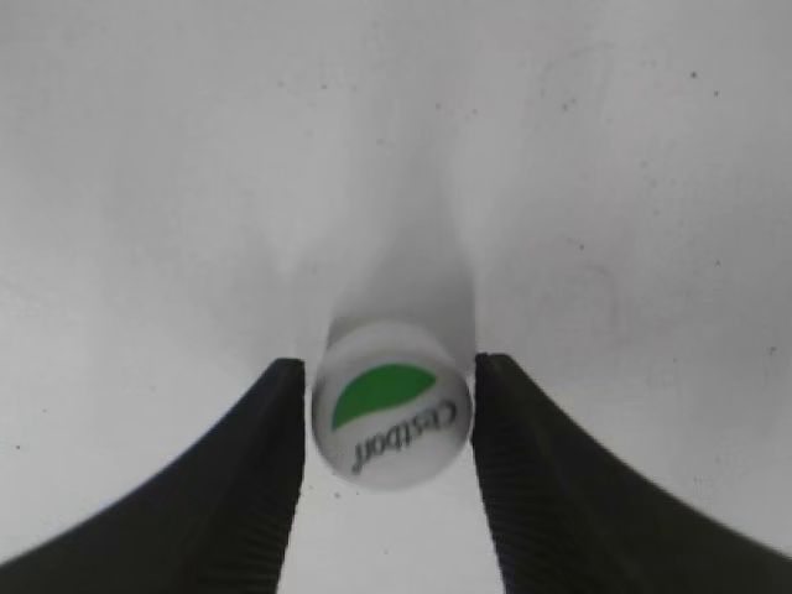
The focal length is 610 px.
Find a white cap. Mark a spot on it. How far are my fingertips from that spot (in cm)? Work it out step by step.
Where the fingertips would meet: at (393, 401), depth ≈ 12.1 cm
White cap: at (392, 422), depth ≈ 11.1 cm
Forward = object depth - fingertip depth = 11.1 - 12.1 = -1.0 cm
Right of the fingertips ≈ 0.0 cm
Down from the fingertips ≈ 0.2 cm
Total distance = √(forward² + right² + down²) = √((-1.0)² + 0.0² + 0.2²) = 1.0 cm
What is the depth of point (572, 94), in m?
0.11
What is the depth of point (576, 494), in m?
0.07
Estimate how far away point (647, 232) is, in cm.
11.5
